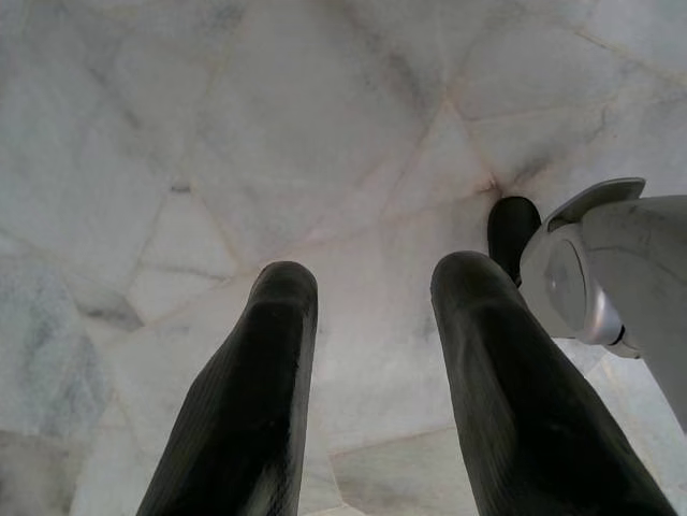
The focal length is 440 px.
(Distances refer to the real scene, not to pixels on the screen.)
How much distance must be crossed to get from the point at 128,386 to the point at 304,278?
749 millimetres

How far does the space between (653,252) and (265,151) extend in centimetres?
53.3

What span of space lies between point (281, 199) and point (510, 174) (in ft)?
1.05

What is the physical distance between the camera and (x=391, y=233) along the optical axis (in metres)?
0.62

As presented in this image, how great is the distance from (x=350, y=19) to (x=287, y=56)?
10.0cm

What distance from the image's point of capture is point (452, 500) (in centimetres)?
66.2

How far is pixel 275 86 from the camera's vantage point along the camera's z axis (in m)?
0.62

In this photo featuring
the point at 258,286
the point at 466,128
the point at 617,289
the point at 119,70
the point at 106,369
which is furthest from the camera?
the point at 106,369

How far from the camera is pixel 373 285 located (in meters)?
0.64

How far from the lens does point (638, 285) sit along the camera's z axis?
196mm

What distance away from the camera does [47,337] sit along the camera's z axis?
731mm

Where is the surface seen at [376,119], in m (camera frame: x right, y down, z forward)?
(0.041, -0.191, 0.605)

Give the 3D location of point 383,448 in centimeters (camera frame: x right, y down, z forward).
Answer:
(5.7, 29.1, 66.9)

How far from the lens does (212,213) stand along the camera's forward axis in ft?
2.16

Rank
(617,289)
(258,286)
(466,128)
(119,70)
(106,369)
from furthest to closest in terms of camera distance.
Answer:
1. (106,369)
2. (119,70)
3. (466,128)
4. (617,289)
5. (258,286)

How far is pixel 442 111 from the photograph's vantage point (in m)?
0.59

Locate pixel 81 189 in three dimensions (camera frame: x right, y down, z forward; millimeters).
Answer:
(-416, -107, 684)

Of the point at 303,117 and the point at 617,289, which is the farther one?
the point at 303,117

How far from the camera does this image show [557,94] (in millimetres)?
566

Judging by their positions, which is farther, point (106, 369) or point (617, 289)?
point (106, 369)

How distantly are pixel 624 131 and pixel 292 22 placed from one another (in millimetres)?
466

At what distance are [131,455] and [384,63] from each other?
2.439ft

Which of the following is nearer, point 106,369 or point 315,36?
point 315,36
